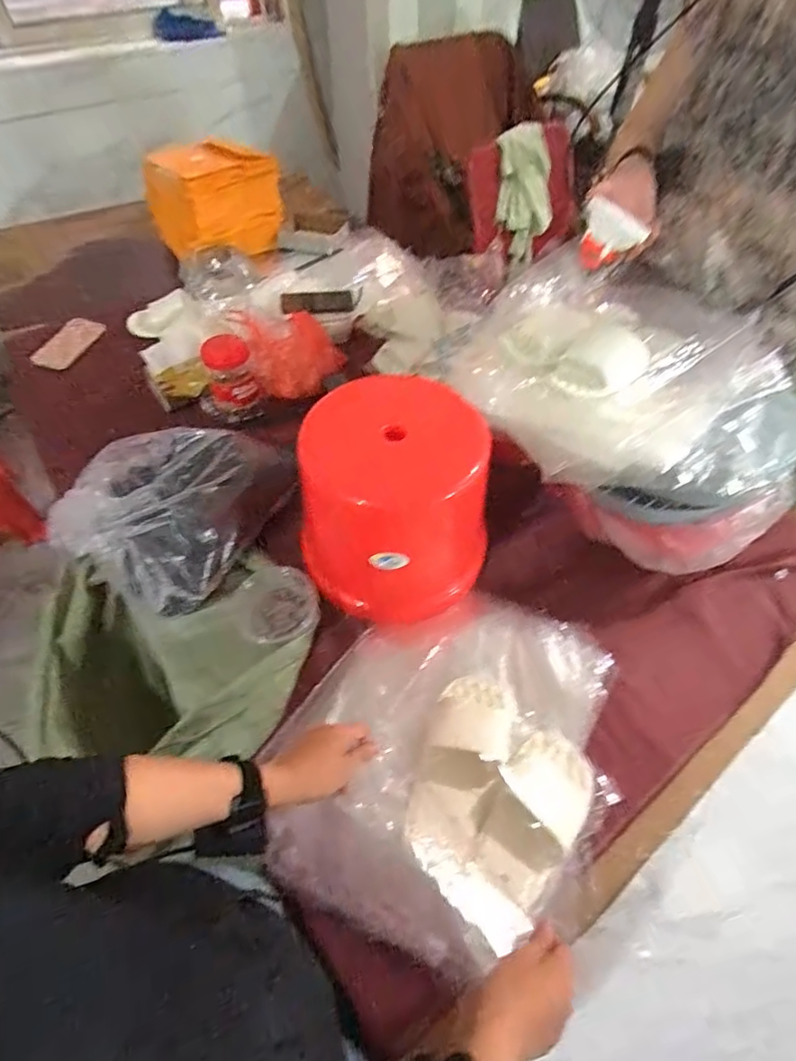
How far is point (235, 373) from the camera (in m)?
0.981
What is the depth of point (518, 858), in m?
0.569
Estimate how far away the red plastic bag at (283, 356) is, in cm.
108.8
